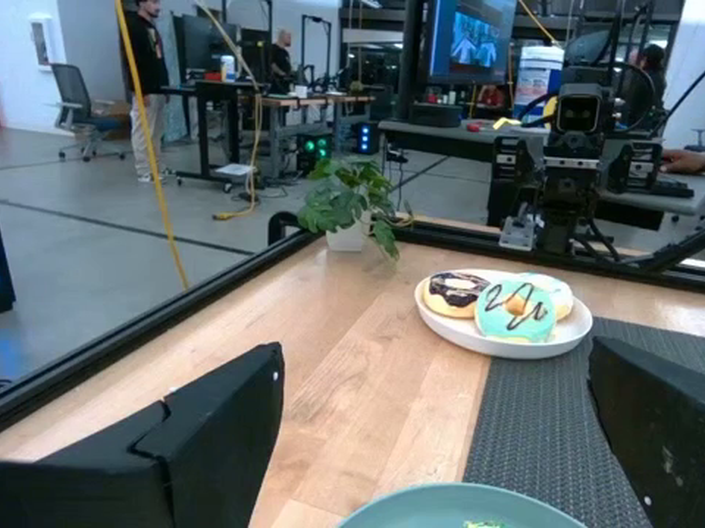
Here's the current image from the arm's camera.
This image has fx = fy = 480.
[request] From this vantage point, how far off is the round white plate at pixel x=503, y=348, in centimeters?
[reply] Approx. 45 centimeters
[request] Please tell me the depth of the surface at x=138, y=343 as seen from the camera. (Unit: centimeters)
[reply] Approx. 46 centimeters
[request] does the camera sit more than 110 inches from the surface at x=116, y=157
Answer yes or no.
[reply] Yes
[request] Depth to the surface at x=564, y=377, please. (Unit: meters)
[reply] Approx. 0.43 meters
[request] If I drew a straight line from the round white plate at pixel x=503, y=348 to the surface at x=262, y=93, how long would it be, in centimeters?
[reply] Approx. 421 centimeters
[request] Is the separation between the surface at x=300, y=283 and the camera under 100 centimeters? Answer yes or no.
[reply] Yes
